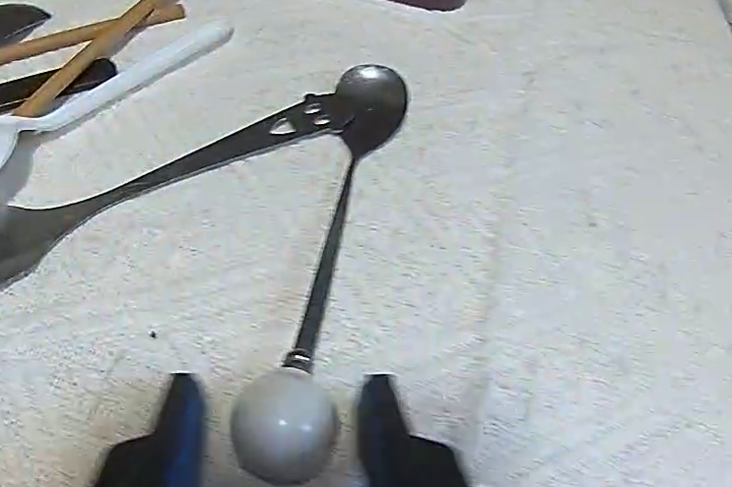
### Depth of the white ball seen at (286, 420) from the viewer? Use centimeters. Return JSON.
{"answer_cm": 11.3}

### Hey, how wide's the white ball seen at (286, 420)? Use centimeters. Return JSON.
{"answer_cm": 2.1}

